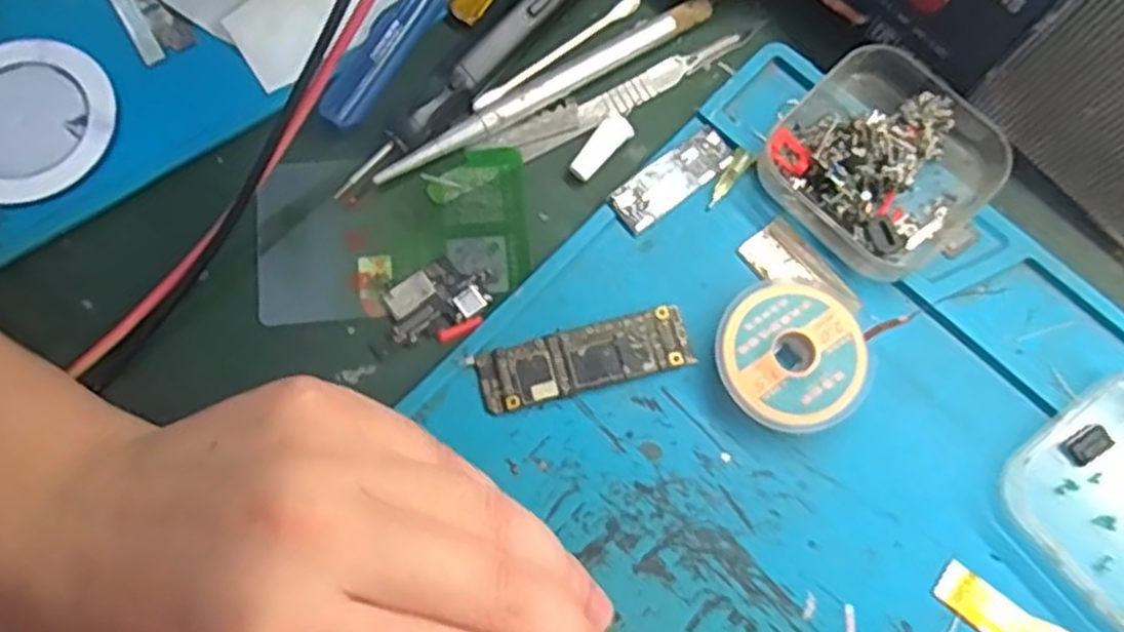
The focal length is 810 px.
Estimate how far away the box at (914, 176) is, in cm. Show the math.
Edge pixels: (807, 92), (961, 228)
True span ≈ 6.4 cm
Apparent span = √((961 - 807)² + (228 - 92)²) = 205 px
Depth = focal length · true span / apparent span = 810 · 6.4 / 205 = 25.3 cm
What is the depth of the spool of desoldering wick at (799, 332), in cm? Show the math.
Edge pixels: (713, 356), (870, 356)
True span ≈ 4.7 cm
Apparent span = 870 - 713 = 157 px
Depth = focal length · true span / apparent span = 810 · 4.7 / 157 = 24.2 cm
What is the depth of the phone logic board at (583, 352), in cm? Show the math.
Edge pixels: (479, 387), (685, 331)
True span ≈ 6.5 cm
Apparent span = √((685 - 479)² + (387 - 331)²) = 213 px
Depth = focal length · true span / apparent span = 810 · 6.5 / 213 = 24.7 cm
